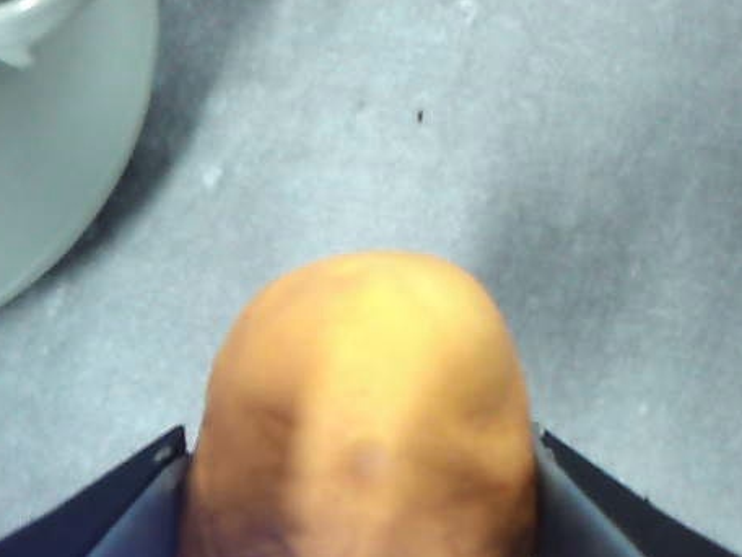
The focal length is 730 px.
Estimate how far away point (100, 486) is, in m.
0.10
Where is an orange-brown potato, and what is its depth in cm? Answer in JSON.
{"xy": [360, 489], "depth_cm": 9.3}
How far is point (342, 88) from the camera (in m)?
0.29
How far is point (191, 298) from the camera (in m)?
0.29
